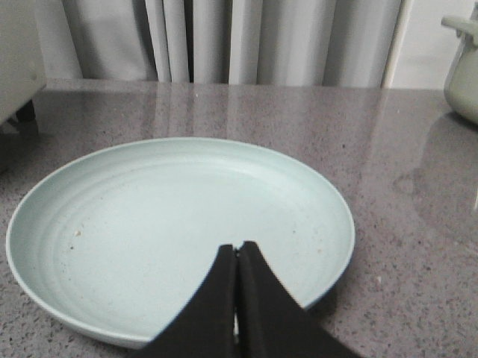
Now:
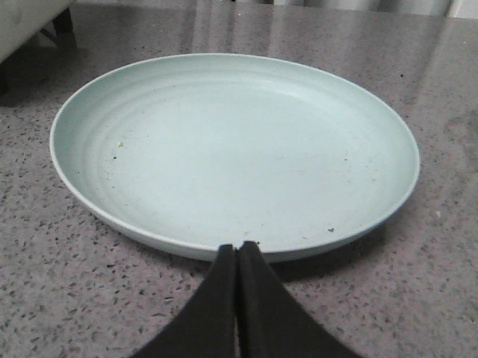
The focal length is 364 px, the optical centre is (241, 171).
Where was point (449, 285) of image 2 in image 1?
[391, 350]
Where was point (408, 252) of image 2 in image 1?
[353, 320]
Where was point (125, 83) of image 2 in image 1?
[84, 172]
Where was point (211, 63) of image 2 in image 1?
[168, 147]
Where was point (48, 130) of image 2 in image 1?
[6, 224]
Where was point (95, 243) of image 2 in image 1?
[49, 341]
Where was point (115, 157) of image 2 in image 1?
[72, 247]
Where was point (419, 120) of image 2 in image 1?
[360, 188]
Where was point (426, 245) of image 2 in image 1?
[369, 311]
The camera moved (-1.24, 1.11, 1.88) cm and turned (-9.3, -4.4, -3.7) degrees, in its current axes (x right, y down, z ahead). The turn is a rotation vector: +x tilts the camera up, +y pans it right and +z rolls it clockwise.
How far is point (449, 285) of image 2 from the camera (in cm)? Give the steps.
Same point in image 1: (391, 350)
Lens distortion: small
With the camera's turn undone = (391, 350) rotated by (9.3, 4.4, 3.7) degrees = (404, 296)
Parallax in x = 404 - 449 = -45 px
Pixels from centre = 404 - 241 = 163 px
Depth = (focal length * move right - pixels from centre * move ahead) / parallax = (364 * (-1.24) - 163 * 1.88) / (-45) = (-451.36 - 306.44) / (-45) = -757.8 / (-45) = 16.8 cm
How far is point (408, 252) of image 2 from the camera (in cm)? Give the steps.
Same point in image 1: (353, 320)
Lens distortion: small
With the camera's turn undone = (353, 320) rotated by (9.3, 4.4, 3.7) degrees = (370, 265)
Parallax in x = 370 - 408 = -38 px
Pixels from centre = 370 - 241 = 129 px
Depth = (focal length * move right - pixels from centre * move ahead) / parallax = (364 * (-1.24) - 129 * 1.88) / (-38) = (-451.36 - 242.52) / (-38) = -693.88 / (-38) = 18.3 cm
